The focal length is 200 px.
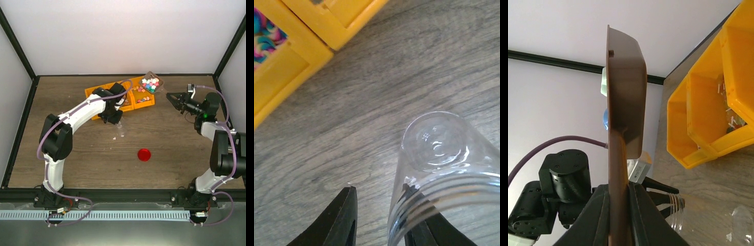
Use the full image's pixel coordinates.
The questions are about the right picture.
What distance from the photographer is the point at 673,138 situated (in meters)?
0.50

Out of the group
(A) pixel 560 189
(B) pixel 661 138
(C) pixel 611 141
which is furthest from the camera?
(B) pixel 661 138

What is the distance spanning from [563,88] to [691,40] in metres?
0.56

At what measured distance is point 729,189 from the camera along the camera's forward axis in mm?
373

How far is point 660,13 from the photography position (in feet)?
1.70

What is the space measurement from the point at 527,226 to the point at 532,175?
0.58 m

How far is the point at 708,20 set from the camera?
0.53 m

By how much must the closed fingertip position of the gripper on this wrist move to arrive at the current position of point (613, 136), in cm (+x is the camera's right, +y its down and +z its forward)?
(-0.4, -2.7, 1.4)

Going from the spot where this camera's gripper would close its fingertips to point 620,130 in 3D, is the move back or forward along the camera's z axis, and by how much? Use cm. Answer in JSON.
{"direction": "forward", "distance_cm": 2.4}

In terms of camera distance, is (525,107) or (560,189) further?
(525,107)

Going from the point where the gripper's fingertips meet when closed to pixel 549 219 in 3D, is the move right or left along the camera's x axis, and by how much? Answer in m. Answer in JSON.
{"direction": "left", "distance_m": 0.120}

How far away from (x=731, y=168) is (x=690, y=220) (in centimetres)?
19.2

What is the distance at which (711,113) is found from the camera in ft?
1.30

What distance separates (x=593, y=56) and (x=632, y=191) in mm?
816

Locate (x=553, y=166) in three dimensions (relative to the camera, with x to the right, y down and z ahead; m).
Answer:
(-0.109, 0.061, 0.275)

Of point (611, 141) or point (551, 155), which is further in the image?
point (551, 155)

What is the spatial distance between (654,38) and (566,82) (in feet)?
1.49

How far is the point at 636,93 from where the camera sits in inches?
4.54

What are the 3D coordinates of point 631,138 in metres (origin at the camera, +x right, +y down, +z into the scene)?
(0.000, 0.010, 0.132)

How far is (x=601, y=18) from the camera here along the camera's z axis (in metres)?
0.56

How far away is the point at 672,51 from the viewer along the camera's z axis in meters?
0.70

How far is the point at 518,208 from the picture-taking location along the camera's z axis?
0.29m

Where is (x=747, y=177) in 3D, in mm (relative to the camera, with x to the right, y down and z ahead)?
(188, 87, 335)

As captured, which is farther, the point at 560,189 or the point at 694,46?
the point at 694,46

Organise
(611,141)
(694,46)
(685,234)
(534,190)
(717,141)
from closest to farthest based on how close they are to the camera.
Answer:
(611,141), (534,190), (717,141), (685,234), (694,46)

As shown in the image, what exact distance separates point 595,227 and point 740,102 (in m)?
0.26

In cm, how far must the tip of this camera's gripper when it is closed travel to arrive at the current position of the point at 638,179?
22.9
